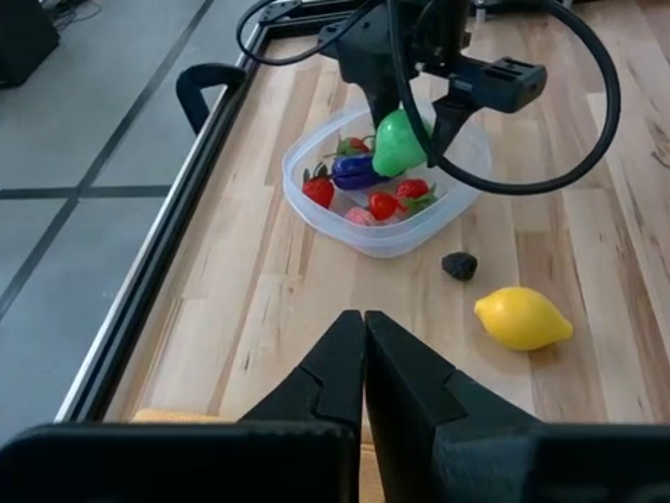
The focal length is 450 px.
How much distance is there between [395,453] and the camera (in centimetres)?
7.5

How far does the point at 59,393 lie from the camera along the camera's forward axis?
1485mm

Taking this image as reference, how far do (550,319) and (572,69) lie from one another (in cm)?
36.8

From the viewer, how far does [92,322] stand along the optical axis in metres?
1.662

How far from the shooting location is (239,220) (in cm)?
47.6

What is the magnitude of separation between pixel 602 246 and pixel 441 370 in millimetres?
365

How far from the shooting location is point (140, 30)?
3410mm

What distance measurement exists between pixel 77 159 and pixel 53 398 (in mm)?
1427

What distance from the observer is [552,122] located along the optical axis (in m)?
0.483

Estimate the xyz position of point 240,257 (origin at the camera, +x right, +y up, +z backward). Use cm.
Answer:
(-9.2, -0.6, -44.2)

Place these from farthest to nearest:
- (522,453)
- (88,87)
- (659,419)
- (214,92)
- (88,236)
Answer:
(88,87), (88,236), (214,92), (659,419), (522,453)

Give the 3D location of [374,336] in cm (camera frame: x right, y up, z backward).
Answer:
(0.8, -1.7, -8.9)

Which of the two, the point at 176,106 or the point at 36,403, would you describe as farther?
the point at 176,106

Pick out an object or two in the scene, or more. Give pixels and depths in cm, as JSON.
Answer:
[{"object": "green fruit", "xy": [399, 140], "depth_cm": 39.1}, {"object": "black berry", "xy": [461, 263], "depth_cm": 37.0}]

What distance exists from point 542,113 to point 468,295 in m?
0.253

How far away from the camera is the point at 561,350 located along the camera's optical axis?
32.6 cm

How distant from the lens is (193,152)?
21.65 inches

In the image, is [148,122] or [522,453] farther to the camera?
[148,122]
